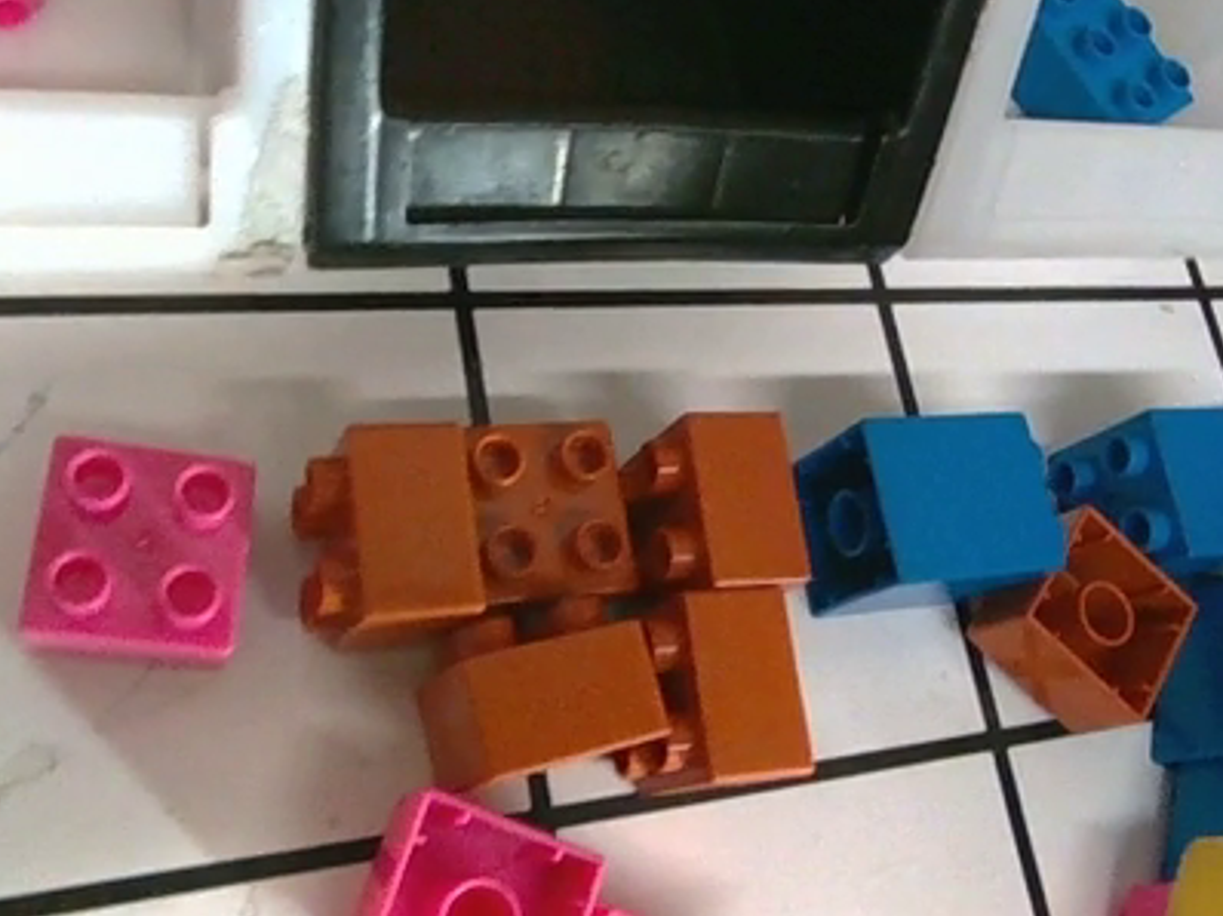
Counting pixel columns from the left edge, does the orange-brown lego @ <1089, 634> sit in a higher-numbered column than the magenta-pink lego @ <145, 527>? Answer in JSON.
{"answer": "yes"}
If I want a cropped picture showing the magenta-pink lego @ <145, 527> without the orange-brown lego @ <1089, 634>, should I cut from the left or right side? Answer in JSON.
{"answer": "right"}
